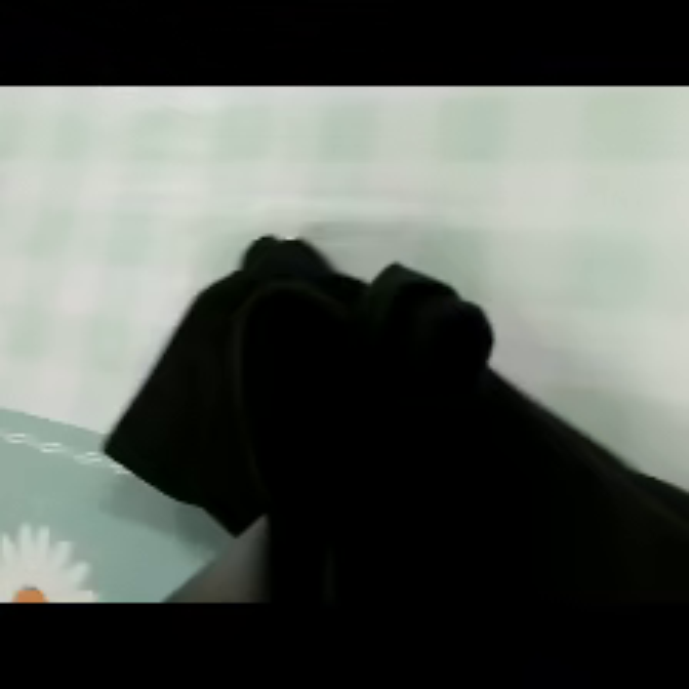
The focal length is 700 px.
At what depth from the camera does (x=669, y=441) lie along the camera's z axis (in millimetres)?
312

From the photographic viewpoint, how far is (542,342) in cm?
34.3

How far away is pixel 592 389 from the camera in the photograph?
0.330 meters

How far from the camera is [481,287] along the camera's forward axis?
14.21 inches

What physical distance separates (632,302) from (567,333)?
3.1 cm

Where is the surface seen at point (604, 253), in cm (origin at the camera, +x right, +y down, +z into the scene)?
(14.6, -6.2, 33.8)

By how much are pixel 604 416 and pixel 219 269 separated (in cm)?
22.0

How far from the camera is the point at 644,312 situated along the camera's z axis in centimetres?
32.6

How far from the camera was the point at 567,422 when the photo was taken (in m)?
0.327

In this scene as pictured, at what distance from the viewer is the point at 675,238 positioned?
32.5cm

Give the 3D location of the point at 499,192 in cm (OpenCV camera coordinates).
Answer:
(10.4, -9.9, 36.6)

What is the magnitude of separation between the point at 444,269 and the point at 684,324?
11.5 centimetres

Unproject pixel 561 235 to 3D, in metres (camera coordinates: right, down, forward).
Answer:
(0.129, -0.073, 0.348)

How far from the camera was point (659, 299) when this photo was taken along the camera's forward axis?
1.061 feet

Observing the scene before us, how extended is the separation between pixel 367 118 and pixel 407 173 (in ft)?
0.127

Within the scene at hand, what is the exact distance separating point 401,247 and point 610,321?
0.112 metres

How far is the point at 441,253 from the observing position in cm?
37.2

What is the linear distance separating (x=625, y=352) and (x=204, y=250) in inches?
9.26
